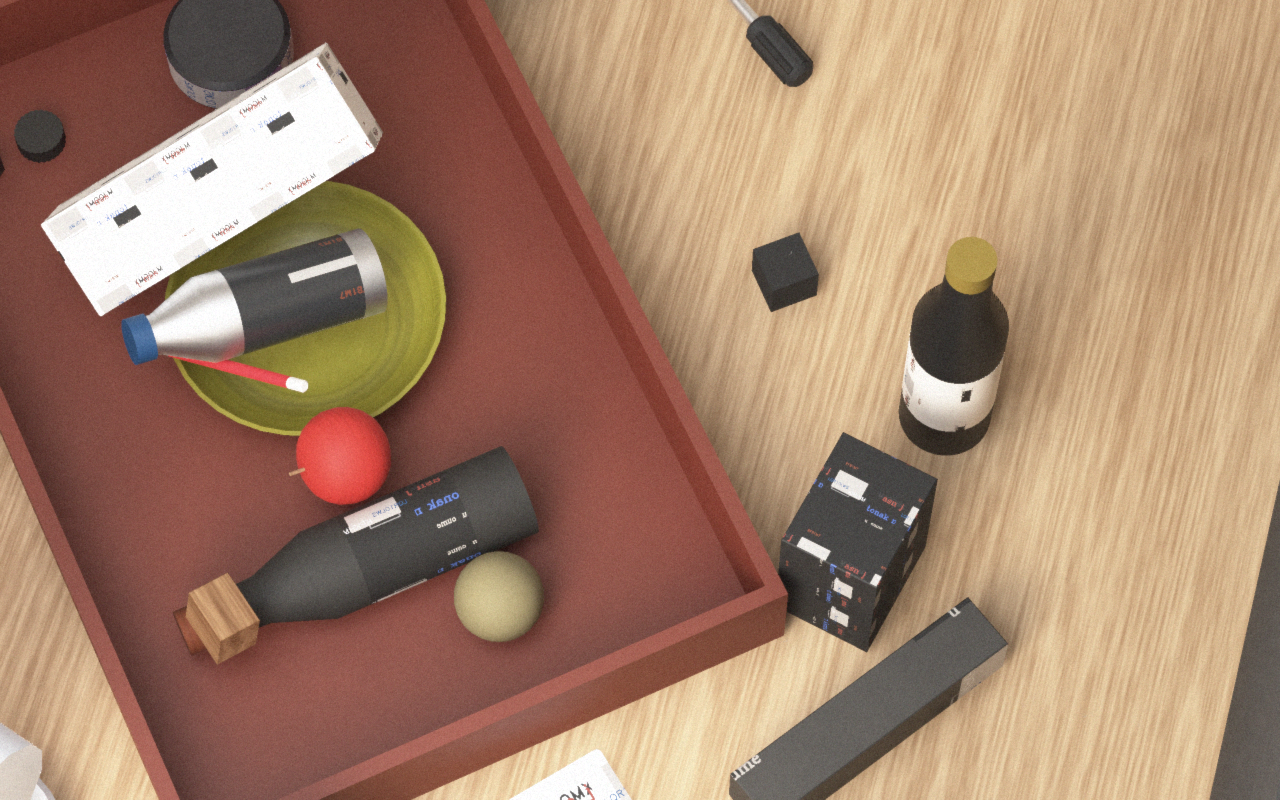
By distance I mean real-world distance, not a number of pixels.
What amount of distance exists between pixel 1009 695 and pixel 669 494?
253mm

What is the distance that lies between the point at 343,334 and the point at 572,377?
0.153 m

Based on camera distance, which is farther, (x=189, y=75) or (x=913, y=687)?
(x=189, y=75)

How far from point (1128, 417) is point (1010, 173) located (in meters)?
0.190

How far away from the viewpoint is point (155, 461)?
2483mm

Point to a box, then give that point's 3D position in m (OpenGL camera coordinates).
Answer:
(875, 711), at (0.145, -0.192, -2.372)

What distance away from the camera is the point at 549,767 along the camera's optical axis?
240.3 cm

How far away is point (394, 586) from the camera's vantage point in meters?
2.409

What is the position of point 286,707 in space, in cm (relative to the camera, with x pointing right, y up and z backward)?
(-22.2, -19.3, -241.6)

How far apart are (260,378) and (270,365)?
0.093 metres

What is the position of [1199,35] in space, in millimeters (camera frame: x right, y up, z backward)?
(379, 247, -2609)

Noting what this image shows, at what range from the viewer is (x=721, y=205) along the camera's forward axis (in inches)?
100.74

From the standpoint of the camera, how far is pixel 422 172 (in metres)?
2.566

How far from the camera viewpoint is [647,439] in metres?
2.488

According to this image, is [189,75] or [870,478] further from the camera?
[189,75]

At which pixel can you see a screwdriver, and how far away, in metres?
(775, 46), 2.581 metres

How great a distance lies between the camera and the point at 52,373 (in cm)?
250.8

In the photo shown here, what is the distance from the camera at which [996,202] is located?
2559 mm
